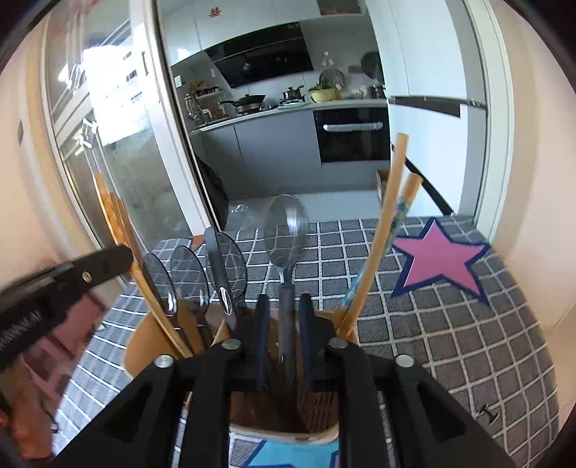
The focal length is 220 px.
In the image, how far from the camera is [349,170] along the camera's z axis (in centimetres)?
172.3

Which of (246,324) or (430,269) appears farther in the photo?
(430,269)

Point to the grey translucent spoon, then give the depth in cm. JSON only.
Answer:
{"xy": [287, 230], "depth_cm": 14.3}

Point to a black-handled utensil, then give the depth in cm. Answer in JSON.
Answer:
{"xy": [220, 273], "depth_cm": 14.0}

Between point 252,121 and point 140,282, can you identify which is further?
point 252,121

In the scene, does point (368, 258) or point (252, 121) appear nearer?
point (368, 258)

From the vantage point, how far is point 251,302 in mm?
320

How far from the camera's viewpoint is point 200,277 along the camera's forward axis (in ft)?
0.462

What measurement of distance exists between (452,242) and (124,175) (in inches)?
33.18

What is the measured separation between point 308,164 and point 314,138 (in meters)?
0.238

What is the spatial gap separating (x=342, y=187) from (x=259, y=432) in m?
1.920

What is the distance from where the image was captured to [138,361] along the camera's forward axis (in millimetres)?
122

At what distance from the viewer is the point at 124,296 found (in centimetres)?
38.8

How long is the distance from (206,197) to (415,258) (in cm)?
45.1

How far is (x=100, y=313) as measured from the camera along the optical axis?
1003 mm

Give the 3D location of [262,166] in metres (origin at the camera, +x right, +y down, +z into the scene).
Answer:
(-0.171, -0.704, 1.861)

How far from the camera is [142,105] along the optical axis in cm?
35.5

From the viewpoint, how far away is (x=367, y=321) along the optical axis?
0.253 meters

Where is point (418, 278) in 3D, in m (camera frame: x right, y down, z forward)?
(0.203, 0.048, 0.283)
